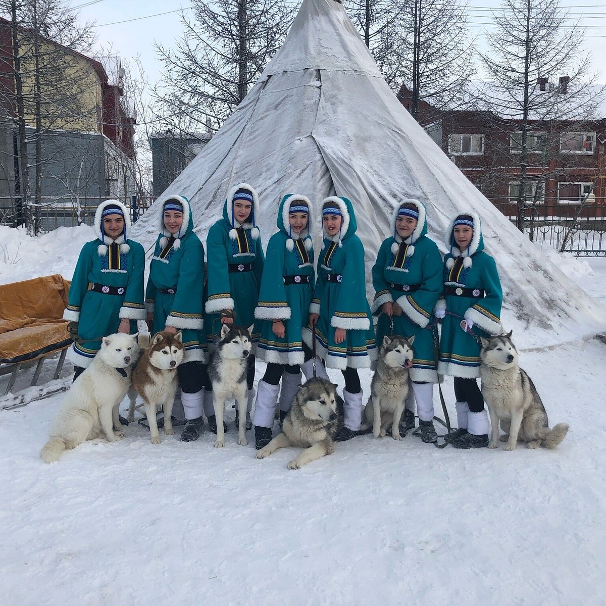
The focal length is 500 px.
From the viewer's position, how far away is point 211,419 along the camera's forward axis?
3539 mm

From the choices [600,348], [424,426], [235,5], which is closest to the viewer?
[424,426]

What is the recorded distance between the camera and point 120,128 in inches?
583

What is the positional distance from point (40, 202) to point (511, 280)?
10.3 meters

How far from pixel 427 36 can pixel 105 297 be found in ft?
40.3

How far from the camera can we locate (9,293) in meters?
4.89

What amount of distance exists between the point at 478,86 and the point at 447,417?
53.8ft

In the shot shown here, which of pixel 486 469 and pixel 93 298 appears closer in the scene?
pixel 486 469

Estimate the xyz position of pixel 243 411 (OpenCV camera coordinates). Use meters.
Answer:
(-0.39, 0.71, 3.30)

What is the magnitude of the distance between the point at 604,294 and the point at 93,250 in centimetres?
741

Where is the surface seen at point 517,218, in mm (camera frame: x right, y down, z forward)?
(5740, -2246, 13438)

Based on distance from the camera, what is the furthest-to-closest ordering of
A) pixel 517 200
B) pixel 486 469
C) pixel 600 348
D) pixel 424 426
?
pixel 517 200 > pixel 600 348 > pixel 424 426 > pixel 486 469

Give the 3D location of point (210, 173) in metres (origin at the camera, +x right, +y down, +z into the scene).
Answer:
(-1.10, -1.53, 5.95)

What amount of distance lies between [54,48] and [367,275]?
9815 mm

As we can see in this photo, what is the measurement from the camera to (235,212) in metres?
3.39

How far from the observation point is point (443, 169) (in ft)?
19.6

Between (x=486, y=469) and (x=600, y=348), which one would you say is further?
(x=600, y=348)

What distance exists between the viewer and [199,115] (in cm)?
1192

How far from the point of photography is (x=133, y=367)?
3420 millimetres

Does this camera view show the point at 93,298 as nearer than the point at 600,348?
Yes

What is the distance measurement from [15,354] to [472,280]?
348cm

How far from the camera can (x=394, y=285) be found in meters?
3.48

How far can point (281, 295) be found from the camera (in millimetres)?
3230
